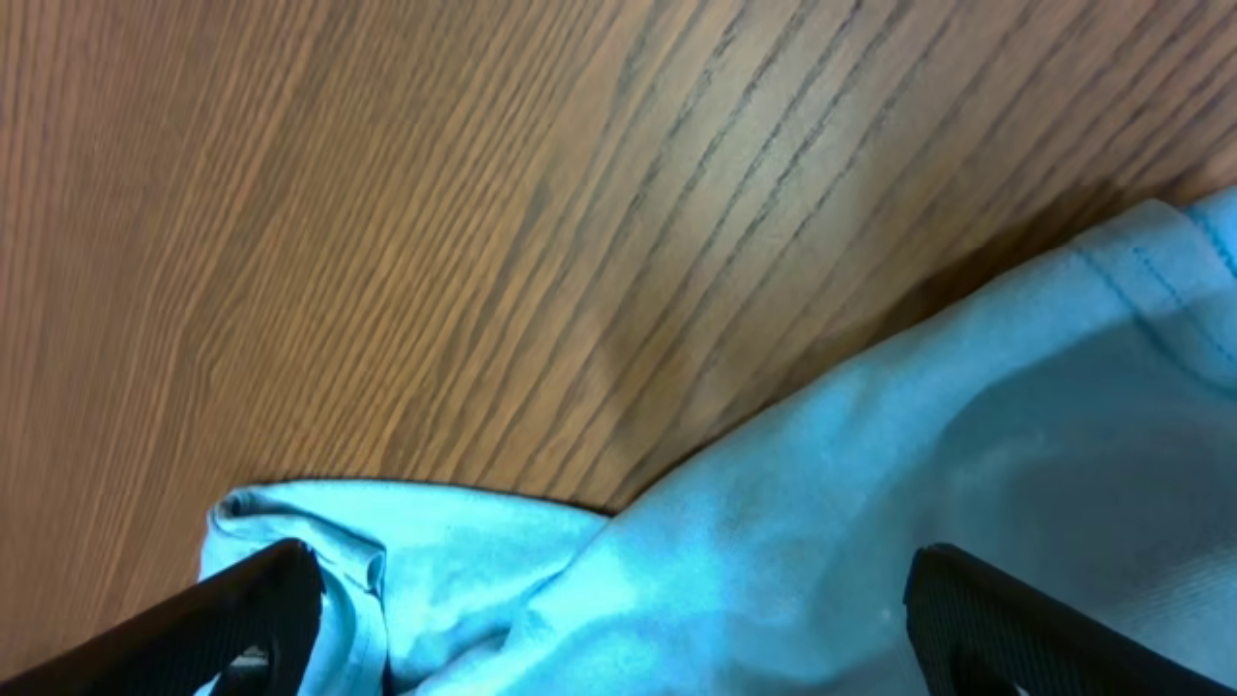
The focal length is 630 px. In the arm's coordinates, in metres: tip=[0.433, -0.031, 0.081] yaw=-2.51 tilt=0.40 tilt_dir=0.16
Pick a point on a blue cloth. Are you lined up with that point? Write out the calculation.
Blue cloth: pixel (1019, 435)
Going straight down, the gripper lands at: (726, 397)
Offset right in the image ≈ 0.071 m
Offset up in the image ≈ 0.002 m
Image right, in the arm's axes = (cos(yaw), sin(yaw)) = (cos(-2.51), sin(-2.51)) = (-0.807, -0.590)
Image up, in the arm's axes = (-sin(yaw), cos(yaw)) = (0.590, -0.807)
Move = offset right × image right + offset up × image up = 0.071 × (-0.807, -0.590) + 0.002 × (0.590, -0.807) = (-0.056, -0.044) m
Target = tip + move = (0.433, -0.031) + (-0.056, -0.044) = (0.377, -0.075) m
Distance to move = √((-0.056)² + (-0.044)²) = 0.071 m
Lined up (within 0.02 m)? 0.071 ≥ 0.02, so no
